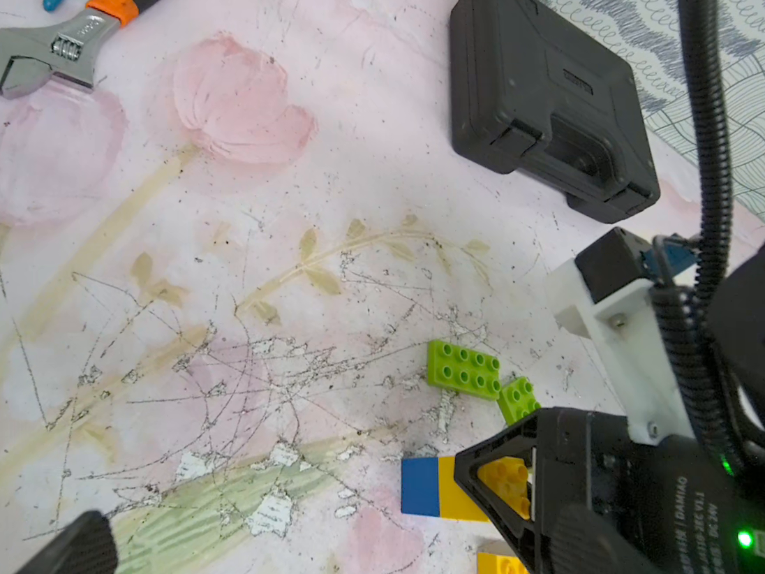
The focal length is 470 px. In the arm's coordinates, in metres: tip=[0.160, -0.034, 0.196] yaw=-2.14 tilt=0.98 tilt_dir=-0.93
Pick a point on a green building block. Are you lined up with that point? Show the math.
Green building block: at (463, 371)
Going straight down, the gripper lands at: (167, 514)
Gap right in the picture ≈ 0.199 m
Gap up in the picture ≈ 0.087 m
Picture right, in the arm's axes = (cos(yaw), sin(yaw)) = (cos(-2.14), sin(-2.14)) = (-0.539, -0.842)
Picture up, in the arm's axes = (-sin(yaw), cos(yaw)) = (0.842, -0.539)
Move = gap right × picture right + gap up × picture up = 0.199 × (-0.539, -0.842) + 0.087 × (0.842, -0.539) = (-0.034, -0.214) m
Goal = tip + move = (0.160, -0.034) + (-0.034, -0.214) = (0.126, -0.248) m
Distance to move = √((-0.034)² + (-0.214)²) = 0.217 m
Lined up (within 0.02 m)? 0.217 ≥ 0.02, so no
